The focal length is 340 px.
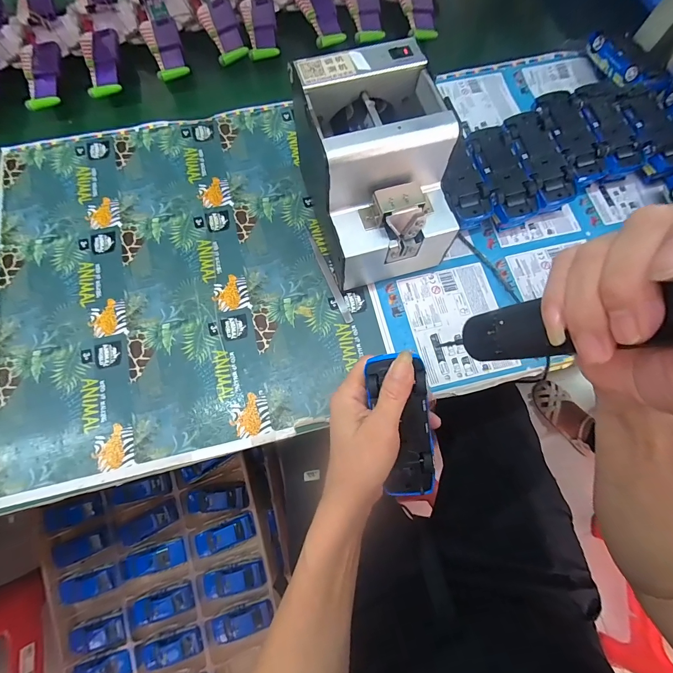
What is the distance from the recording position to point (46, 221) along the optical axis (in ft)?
1.402

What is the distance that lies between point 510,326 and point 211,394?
300 mm

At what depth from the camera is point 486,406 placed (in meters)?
0.542

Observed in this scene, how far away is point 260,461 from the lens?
79.3 cm

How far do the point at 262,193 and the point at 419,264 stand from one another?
0.225m

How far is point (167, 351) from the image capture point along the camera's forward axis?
383mm

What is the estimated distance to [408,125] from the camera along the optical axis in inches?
11.58

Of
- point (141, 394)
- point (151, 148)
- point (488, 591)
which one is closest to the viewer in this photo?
point (141, 394)

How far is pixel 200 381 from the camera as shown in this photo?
375mm

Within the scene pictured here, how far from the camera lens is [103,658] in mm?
698

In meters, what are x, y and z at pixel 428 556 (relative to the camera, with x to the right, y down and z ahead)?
(0.118, 0.282, 0.437)

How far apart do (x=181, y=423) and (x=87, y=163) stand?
37.4cm

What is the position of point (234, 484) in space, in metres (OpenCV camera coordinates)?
(-0.222, 0.324, 0.748)

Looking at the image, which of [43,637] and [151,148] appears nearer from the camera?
[151,148]

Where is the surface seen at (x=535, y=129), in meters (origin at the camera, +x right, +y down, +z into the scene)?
(0.252, -0.262, 0.432)

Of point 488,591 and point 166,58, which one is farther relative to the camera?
point 166,58

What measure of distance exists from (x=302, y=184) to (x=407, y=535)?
0.480 m

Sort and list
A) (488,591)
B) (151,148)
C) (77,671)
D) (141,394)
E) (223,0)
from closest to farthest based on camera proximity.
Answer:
1. (141,394)
2. (488,591)
3. (151,148)
4. (223,0)
5. (77,671)

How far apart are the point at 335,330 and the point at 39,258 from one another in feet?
1.207

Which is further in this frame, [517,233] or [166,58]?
[166,58]

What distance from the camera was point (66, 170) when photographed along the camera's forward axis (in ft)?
1.473

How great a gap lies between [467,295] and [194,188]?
1.225 ft

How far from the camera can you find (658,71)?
48.0 centimetres
